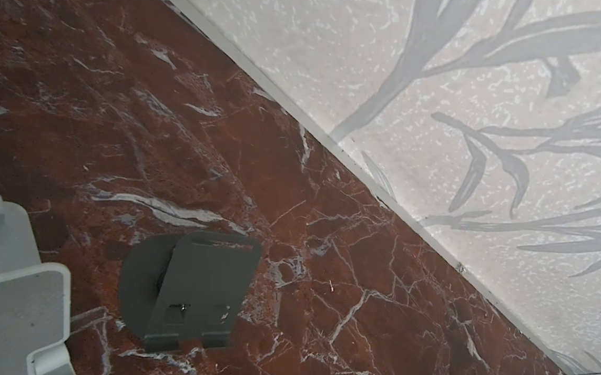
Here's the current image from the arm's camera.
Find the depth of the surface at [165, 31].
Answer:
40.9cm
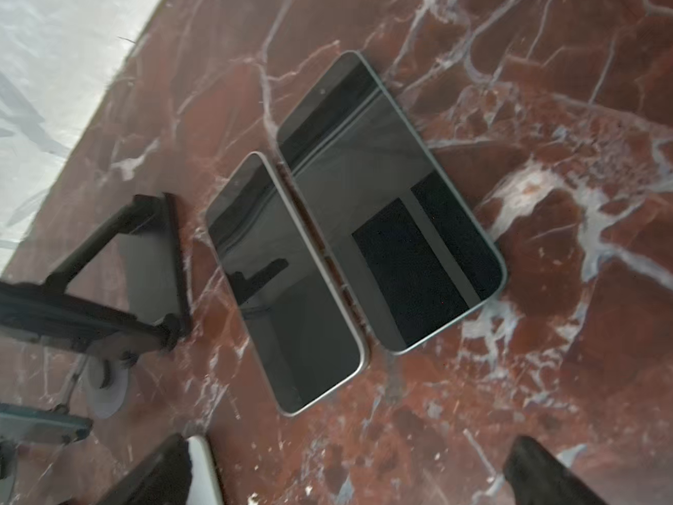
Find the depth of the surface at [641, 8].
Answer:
13.2cm
